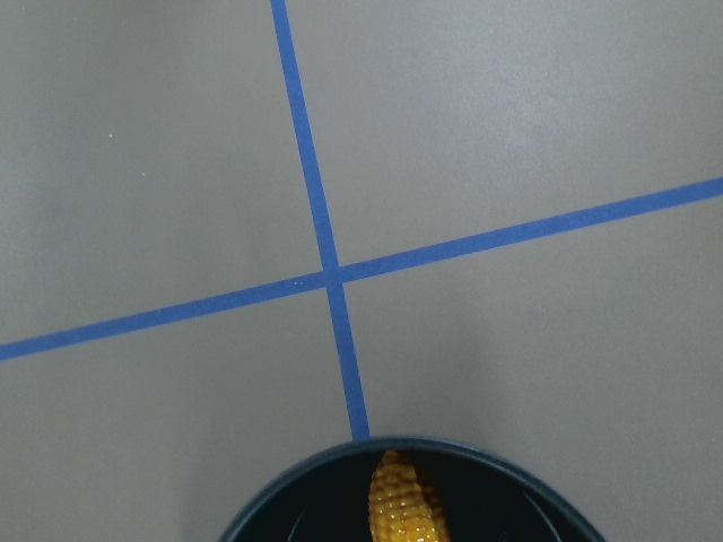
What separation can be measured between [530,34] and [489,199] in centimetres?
11.1

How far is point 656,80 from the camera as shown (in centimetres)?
30.3

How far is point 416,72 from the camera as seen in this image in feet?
1.079

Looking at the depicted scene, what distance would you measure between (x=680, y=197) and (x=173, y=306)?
0.980 feet

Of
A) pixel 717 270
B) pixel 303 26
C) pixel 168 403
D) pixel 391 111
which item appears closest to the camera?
pixel 717 270

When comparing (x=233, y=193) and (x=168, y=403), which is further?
(x=233, y=193)

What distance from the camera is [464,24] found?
33.2cm

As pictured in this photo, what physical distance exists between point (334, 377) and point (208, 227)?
12.4 centimetres

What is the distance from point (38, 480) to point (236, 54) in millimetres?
295

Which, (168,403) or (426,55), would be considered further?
(426,55)

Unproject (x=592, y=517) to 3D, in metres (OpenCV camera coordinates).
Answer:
(0.114, 0.123, 0.258)

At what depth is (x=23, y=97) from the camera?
375 millimetres

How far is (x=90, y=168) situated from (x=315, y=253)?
0.170 m

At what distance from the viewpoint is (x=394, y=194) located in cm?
31.2

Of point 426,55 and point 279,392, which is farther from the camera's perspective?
point 426,55

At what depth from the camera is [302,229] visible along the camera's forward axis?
1.039 feet

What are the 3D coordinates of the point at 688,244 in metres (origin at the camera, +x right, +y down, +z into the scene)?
(0.176, -0.013, 0.280)

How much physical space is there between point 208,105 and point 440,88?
153 millimetres

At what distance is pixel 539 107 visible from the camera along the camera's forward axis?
31.1cm

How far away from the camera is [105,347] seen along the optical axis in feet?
1.048

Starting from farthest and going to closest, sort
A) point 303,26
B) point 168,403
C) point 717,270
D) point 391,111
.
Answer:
point 303,26 > point 391,111 > point 168,403 > point 717,270

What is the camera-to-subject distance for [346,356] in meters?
0.295

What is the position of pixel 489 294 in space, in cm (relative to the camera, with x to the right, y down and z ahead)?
(7.1, 1.4, 29.0)
